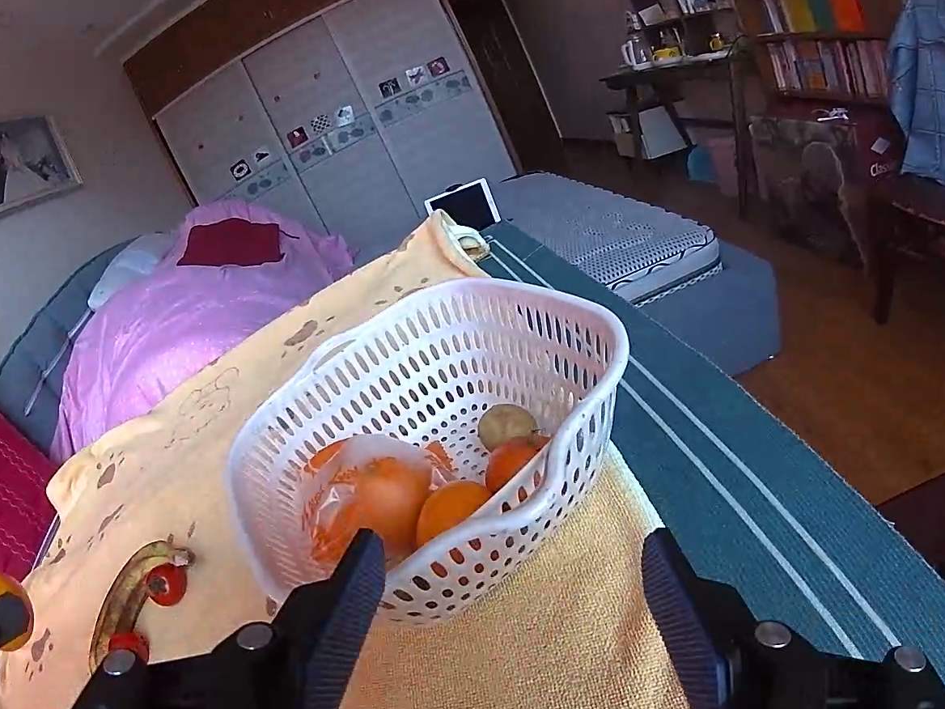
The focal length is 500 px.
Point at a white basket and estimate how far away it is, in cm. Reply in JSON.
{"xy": [463, 347], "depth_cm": 28.4}
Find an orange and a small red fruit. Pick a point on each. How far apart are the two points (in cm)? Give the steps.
Orange: at (449, 504), depth ≈ 18.6 cm
Small red fruit: at (166, 581), depth ≈ 25.2 cm
Gap in the image plane ≈ 21.2 cm
Depth gap = 25.2 − 18.6 = 6.6 cm
Total distance = √(gap in the image plane² + depth gap²) = √(21.2² + 6.6²) = 22.2 cm
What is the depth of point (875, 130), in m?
1.08
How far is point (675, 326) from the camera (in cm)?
118.2
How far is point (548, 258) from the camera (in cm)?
44.9
